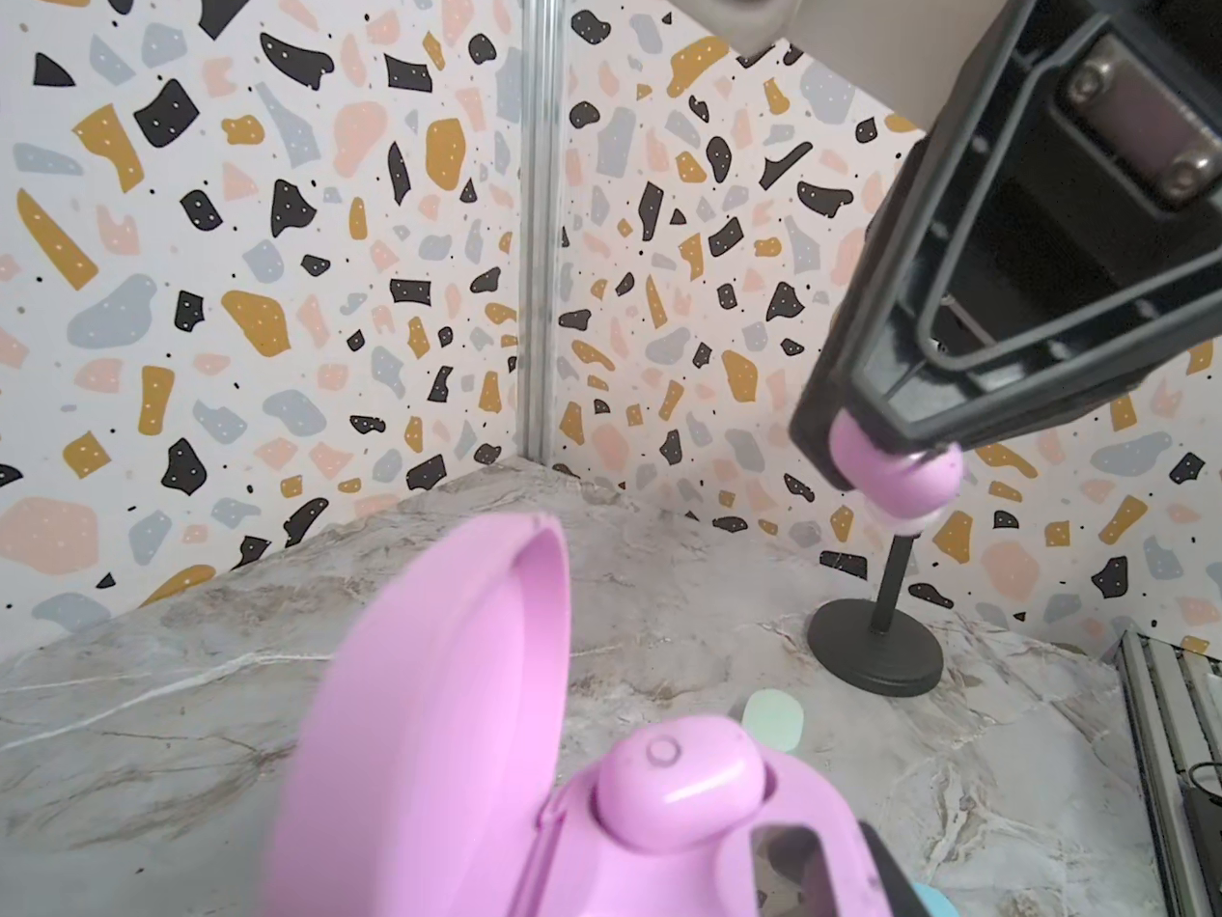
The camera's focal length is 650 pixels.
[request] Say the depth of the pink earbud at (x=685, y=775). In inches, please.
[reply] 3.1 inches
[request] How long is the pink earbud at (x=685, y=775) please (inches)?
[reply] 0.8 inches
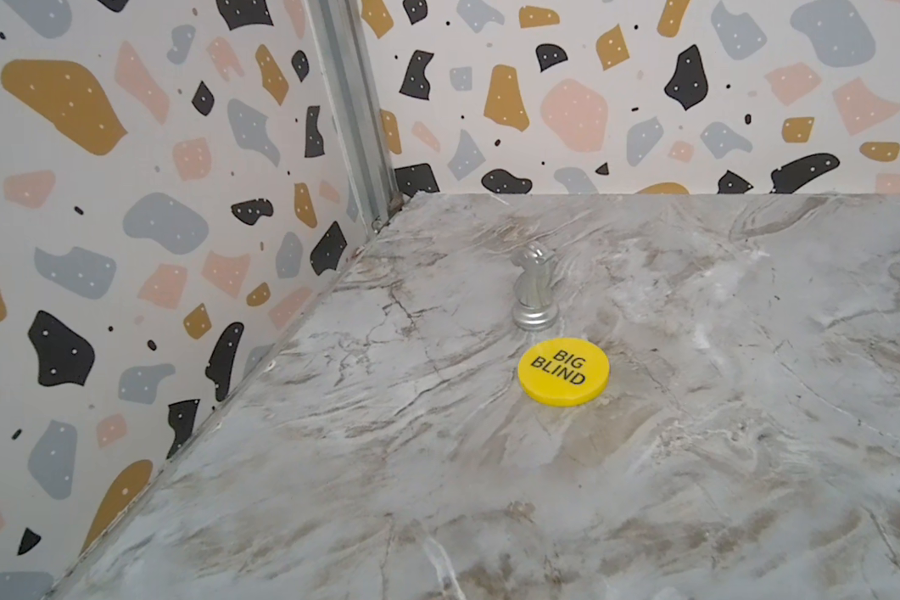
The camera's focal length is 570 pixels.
[request] Say the depth of the yellow disc at (x=561, y=369). In inches, please.
[reply] 12.4 inches
